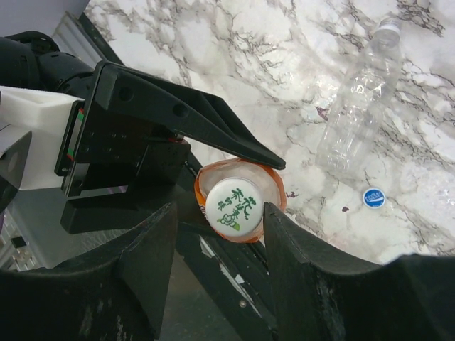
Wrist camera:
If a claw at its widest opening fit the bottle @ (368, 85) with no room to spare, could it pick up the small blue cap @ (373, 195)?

yes

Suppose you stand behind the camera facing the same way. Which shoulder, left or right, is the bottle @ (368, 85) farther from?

left

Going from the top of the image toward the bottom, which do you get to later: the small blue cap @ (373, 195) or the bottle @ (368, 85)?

the small blue cap

